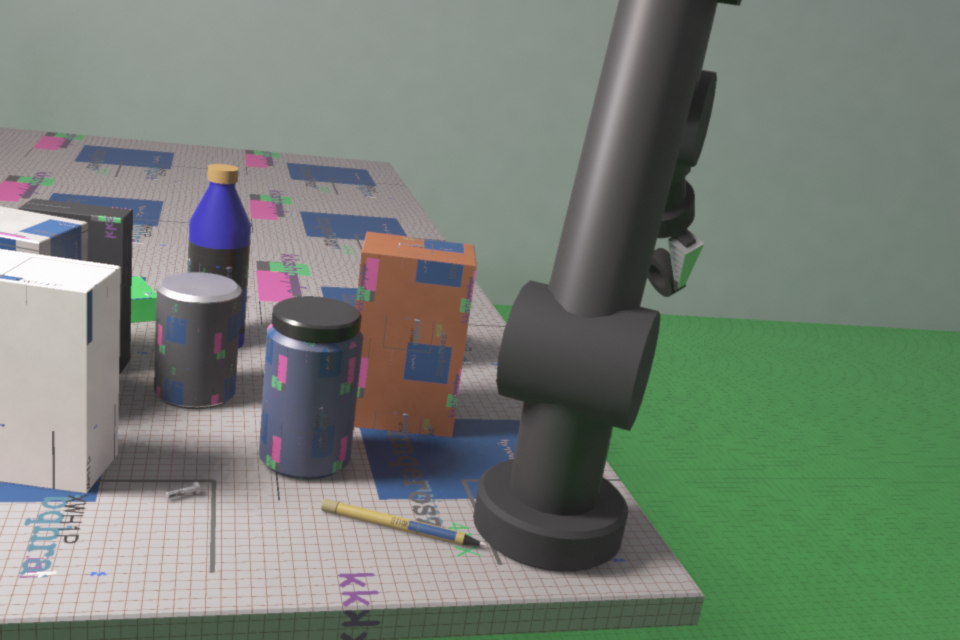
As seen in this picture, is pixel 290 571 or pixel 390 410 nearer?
pixel 290 571

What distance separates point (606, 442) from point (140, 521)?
0.348m

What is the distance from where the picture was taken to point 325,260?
1.358 m

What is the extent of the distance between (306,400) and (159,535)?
14.8 centimetres

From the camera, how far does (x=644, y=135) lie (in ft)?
2.226

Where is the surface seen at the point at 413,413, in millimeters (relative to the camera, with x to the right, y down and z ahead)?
(-61, 86, 889)

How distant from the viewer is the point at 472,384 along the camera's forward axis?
102.2 cm

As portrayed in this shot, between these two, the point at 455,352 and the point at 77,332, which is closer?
the point at 77,332

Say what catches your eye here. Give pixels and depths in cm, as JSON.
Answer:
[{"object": "bolt", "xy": [192, 489], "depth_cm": 74.3}, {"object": "can", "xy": [196, 340], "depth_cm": 85.3}]

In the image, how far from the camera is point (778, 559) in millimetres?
2398

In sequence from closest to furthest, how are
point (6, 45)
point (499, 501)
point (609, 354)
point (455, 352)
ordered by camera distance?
point (609, 354) < point (499, 501) < point (455, 352) < point (6, 45)

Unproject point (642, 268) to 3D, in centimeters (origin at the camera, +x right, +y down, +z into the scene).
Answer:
(11.7, -3.7, 69.4)

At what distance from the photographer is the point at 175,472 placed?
2.539ft

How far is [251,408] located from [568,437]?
0.339 m

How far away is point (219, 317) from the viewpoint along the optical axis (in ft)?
2.807

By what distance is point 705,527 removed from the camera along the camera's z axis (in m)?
2.495

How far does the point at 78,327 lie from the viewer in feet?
2.238

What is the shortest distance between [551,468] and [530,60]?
310.4cm
